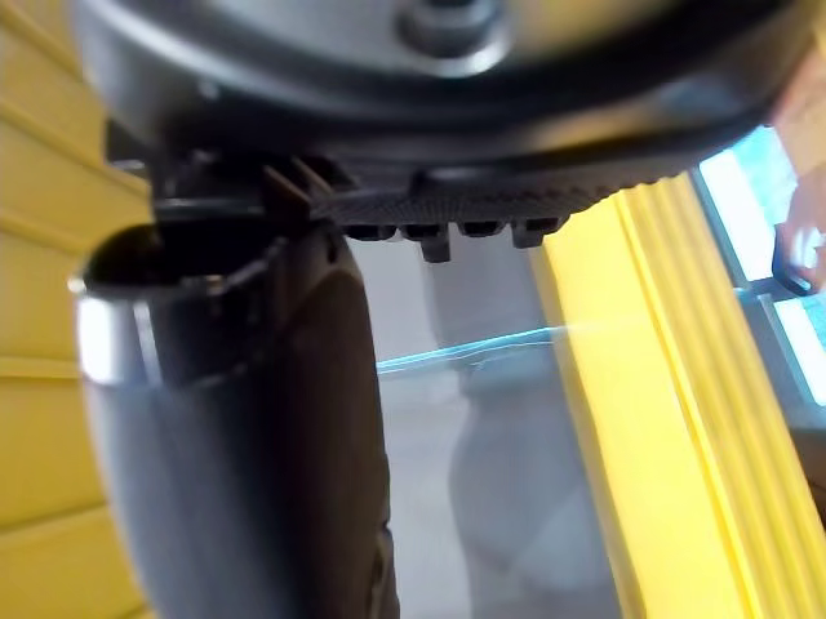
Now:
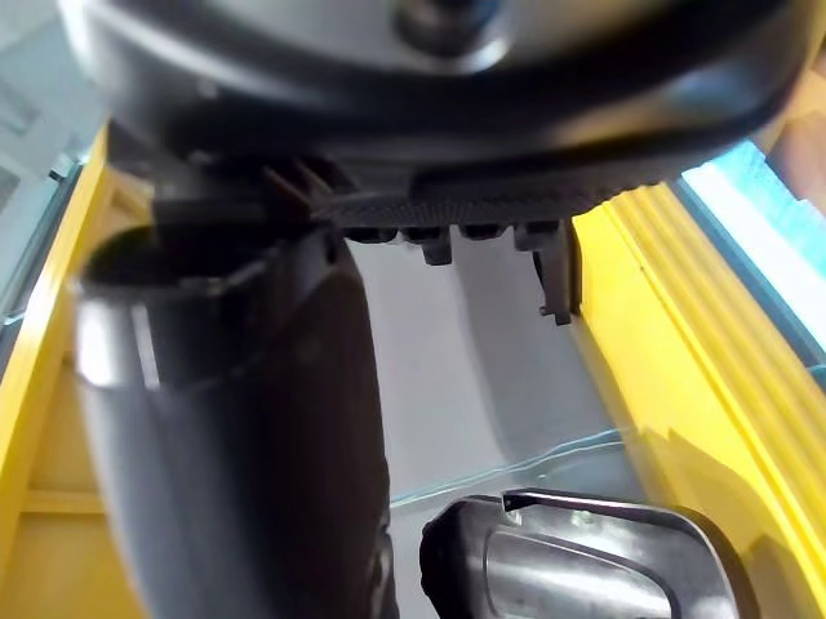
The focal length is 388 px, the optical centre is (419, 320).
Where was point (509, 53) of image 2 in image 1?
on the gripper
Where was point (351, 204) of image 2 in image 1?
on the gripper
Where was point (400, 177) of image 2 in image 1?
on the gripper
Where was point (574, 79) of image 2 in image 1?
on the gripper
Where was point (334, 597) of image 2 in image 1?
on the gripper
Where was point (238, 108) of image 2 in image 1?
on the gripper
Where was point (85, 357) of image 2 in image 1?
on the gripper
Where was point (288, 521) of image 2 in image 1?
on the gripper
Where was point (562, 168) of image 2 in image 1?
on the gripper
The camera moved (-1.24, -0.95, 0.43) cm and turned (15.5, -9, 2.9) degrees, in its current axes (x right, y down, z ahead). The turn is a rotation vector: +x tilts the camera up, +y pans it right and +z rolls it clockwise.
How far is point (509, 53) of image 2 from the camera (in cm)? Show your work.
Same point in image 1: it moves with the camera, so can't triangulate
Depth by eye ≈ 4.7 cm
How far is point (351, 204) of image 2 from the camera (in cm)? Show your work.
Same point in image 1: it moves with the camera, so can't triangulate
Depth by eye ≈ 6.3 cm
